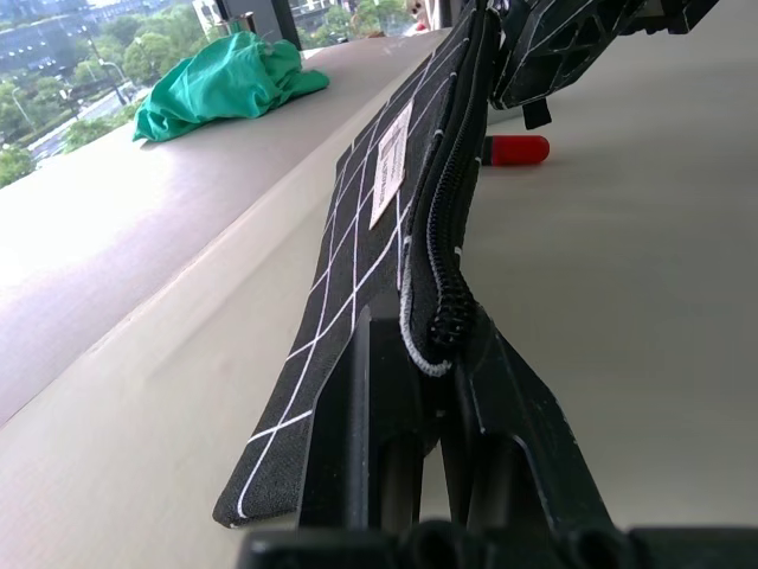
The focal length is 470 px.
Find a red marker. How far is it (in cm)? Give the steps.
Pixel: (506, 148)
Edge pixels: (515, 135), (515, 165)
Span in the image = 165 − 135 = 30 px
Actual span ≈ 1.6 cm
Depth = focal length × actual span / span in the image = 470 × 1.6 / 30 = 25.1 cm
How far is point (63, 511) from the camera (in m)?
0.147
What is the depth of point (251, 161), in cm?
36.3
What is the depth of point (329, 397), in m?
0.067
